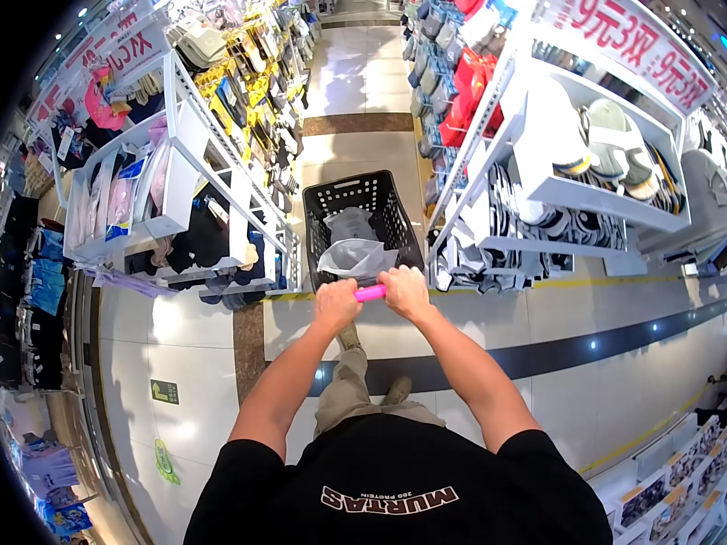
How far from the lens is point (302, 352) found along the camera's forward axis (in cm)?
44.7

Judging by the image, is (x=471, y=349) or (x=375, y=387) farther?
(x=375, y=387)

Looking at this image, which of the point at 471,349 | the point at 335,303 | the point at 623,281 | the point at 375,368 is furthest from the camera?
the point at 623,281

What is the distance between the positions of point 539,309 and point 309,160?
1953mm

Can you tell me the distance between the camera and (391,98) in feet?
6.869

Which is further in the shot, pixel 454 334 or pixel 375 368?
pixel 375 368

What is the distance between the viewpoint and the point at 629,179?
1.152 ft

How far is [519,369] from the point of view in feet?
4.987

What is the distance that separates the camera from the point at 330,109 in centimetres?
206.9

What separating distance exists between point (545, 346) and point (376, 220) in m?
1.381

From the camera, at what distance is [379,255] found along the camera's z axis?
3.371ft

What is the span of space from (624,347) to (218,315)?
3.233 meters

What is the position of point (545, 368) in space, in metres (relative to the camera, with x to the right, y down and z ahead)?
(1.259, 0.662, 1.552)

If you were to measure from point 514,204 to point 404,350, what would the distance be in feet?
3.258

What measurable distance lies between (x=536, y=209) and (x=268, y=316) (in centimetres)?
152.7

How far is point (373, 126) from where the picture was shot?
1992mm

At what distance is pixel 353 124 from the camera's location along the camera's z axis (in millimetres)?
2000

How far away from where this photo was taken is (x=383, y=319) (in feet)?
6.583

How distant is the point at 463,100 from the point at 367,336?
1.213 m

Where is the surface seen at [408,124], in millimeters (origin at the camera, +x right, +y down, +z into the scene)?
(317, -1176, 1954)

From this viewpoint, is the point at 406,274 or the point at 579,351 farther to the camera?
the point at 579,351

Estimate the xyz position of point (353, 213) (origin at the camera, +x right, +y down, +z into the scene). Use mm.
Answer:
(-53, -306, 1431)

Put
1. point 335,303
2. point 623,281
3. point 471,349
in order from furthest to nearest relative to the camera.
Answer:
point 623,281, point 335,303, point 471,349
